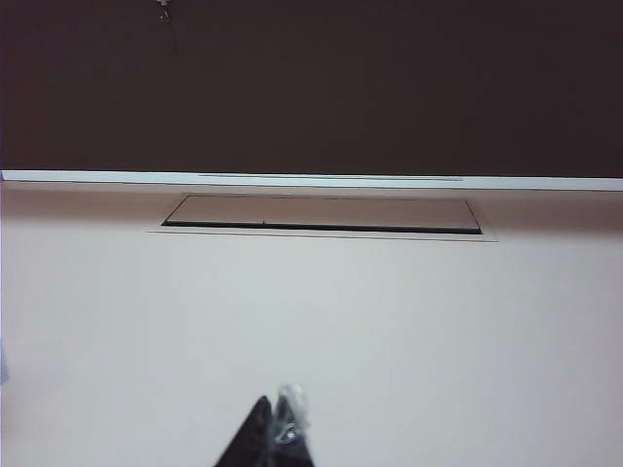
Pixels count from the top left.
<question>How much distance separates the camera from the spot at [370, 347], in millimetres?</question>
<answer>332 millimeters</answer>
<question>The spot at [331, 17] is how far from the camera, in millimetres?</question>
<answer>511 millimeters</answer>
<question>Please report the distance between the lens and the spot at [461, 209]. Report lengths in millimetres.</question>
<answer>541 millimeters</answer>
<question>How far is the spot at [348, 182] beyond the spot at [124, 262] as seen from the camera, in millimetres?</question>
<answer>159 millimeters</answer>
